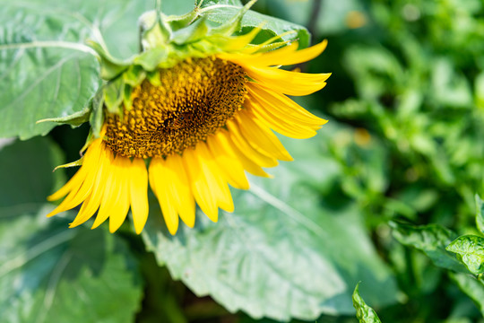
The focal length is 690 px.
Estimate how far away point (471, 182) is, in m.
0.617
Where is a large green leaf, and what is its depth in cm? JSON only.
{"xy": [428, 242], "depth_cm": 45.2}
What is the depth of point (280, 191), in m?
0.585
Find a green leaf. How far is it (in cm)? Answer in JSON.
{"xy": [257, 21], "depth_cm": 42.9}
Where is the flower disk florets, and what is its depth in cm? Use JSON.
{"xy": [177, 109], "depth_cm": 44.3}
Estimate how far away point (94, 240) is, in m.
0.582
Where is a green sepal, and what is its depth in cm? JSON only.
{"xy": [71, 118], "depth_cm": 40.2}
